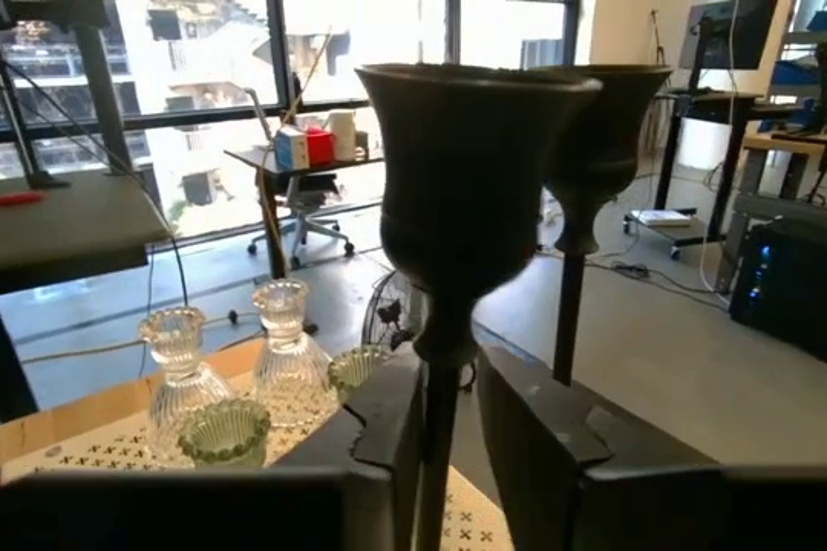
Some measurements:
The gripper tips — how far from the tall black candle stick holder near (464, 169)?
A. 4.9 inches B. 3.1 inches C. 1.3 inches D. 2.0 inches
D

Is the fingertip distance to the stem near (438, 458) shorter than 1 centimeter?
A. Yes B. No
B

